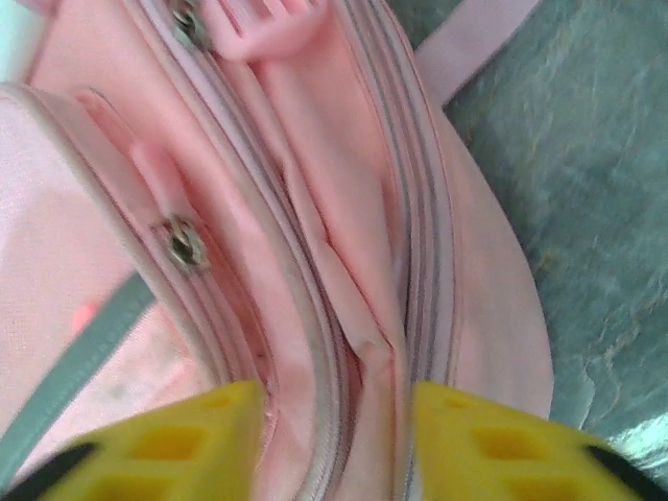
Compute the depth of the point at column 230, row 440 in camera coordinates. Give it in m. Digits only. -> 0.067
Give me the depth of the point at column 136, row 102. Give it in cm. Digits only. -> 11.5
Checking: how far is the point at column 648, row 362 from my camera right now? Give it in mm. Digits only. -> 149
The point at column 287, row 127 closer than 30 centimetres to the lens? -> Yes
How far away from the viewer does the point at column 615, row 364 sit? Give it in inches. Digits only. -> 6.1
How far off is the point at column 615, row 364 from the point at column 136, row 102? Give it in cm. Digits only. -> 18.9
